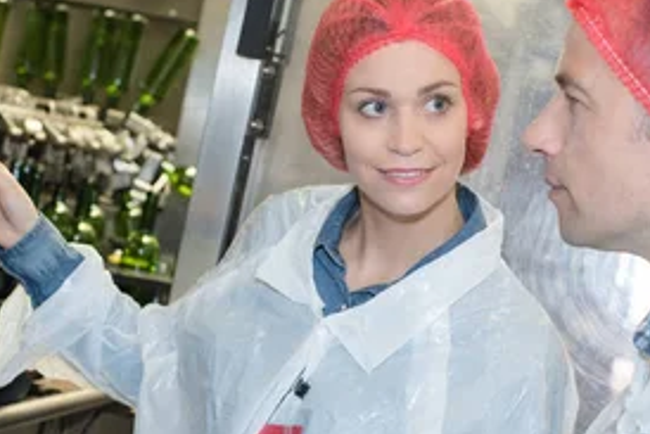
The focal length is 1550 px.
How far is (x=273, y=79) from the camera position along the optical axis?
2701mm

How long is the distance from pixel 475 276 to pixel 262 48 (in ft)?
2.88

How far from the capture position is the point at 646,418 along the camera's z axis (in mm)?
1360

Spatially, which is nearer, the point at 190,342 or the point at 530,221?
the point at 190,342

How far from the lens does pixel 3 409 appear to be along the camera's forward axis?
3.07m

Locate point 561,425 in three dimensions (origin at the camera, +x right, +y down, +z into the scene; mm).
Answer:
(290, 257, 1918)

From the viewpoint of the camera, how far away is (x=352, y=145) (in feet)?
6.31

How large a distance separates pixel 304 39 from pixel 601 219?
141cm

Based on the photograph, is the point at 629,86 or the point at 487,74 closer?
the point at 629,86

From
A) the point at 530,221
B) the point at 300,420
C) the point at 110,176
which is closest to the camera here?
the point at 300,420

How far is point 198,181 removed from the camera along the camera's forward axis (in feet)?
9.11

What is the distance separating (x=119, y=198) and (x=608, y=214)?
326 centimetres

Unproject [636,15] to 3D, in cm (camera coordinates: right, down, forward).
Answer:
(27, -18, 138)

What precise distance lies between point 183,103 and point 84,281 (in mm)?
3716

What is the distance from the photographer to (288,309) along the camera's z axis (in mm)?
1998

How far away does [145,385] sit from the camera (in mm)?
2080

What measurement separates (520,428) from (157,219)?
2937mm

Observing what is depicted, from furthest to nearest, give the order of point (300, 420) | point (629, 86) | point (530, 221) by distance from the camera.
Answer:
point (530, 221), point (300, 420), point (629, 86)

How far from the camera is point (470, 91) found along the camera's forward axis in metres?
2.03

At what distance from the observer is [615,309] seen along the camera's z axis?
7.98 ft

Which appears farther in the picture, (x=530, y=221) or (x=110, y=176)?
(x=110, y=176)

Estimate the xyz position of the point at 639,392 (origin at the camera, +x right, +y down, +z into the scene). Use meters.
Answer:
(0.28, 0.16, 1.41)

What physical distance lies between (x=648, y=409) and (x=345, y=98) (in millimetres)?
737
